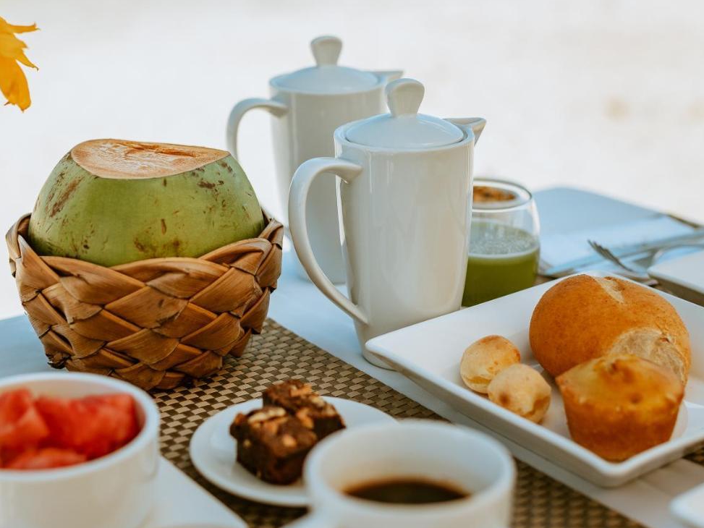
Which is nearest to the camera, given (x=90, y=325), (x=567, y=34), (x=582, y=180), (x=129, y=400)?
(x=129, y=400)

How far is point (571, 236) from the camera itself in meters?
1.24

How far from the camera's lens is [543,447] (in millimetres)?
732

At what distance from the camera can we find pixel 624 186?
11.3ft

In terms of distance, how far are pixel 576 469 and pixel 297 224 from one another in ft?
1.09

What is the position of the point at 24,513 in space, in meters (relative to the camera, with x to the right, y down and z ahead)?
(-0.19, 0.14, 0.57)

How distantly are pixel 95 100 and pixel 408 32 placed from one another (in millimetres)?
1915

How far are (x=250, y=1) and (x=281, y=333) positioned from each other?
4.97 m

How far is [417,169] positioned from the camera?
87 centimetres

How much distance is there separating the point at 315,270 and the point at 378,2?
5.14 m

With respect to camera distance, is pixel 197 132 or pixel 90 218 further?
pixel 197 132

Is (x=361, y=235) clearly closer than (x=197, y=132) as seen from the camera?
Yes

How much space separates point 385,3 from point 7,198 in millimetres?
3328

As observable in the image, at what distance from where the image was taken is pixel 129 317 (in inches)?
32.3

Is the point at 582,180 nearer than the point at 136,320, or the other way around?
the point at 136,320

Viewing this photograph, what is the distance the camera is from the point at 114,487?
0.59 meters

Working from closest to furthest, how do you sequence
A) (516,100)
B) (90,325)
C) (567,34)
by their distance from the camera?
(90,325), (516,100), (567,34)

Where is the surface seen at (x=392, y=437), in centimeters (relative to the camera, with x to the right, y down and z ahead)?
(2, 10, 58)

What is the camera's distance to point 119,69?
14.2 ft

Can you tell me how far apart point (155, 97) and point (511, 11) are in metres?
2.56

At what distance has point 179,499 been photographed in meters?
0.67

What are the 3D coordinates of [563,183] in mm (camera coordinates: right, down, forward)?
(720, -275, 3368)

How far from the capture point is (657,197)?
3329 mm
